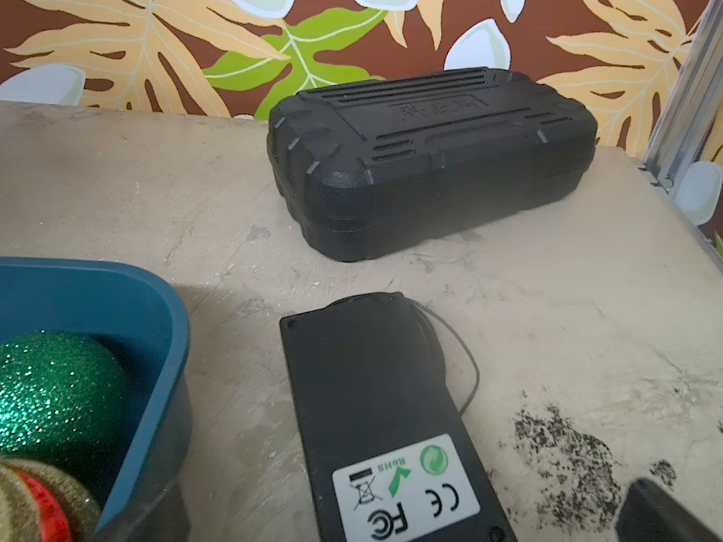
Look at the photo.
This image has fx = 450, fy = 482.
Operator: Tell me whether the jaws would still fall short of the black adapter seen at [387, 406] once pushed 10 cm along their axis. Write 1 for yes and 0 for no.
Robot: 0
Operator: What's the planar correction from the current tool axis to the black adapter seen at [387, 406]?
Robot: left 0.7 cm; down 5.8 cm
